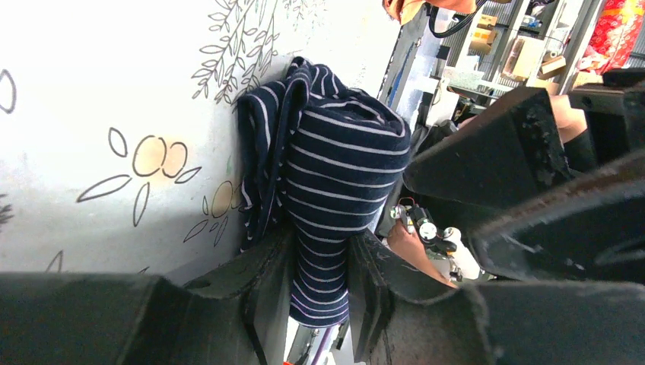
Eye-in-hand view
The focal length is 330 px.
The camera sees the cloth at 325,138 at a depth of 108 mm.
The left/right displacement of the cloth at 325,138 relative to the tool tip is 3 mm right.
